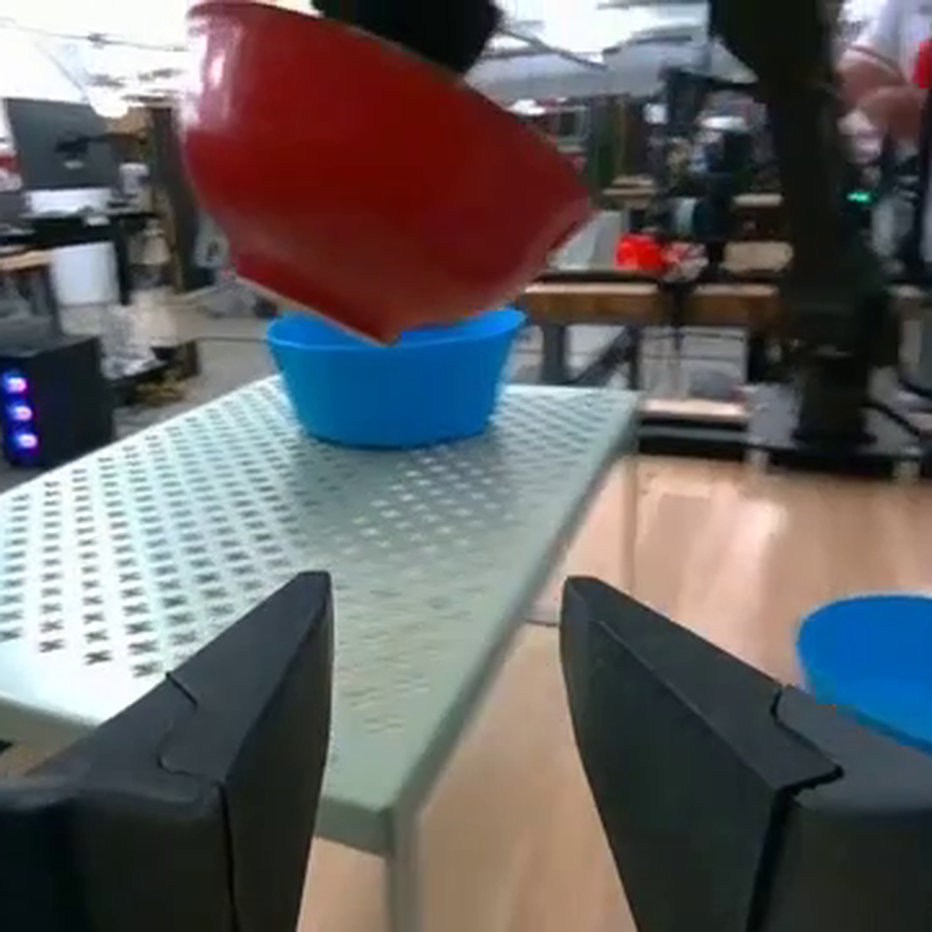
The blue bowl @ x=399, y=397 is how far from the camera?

About 14.2 inches

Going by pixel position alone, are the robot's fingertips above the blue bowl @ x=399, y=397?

No

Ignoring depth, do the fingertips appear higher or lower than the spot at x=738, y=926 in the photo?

Higher

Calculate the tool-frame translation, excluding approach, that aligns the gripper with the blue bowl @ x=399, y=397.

Left by 0.2 inches and down by 1.4 inches

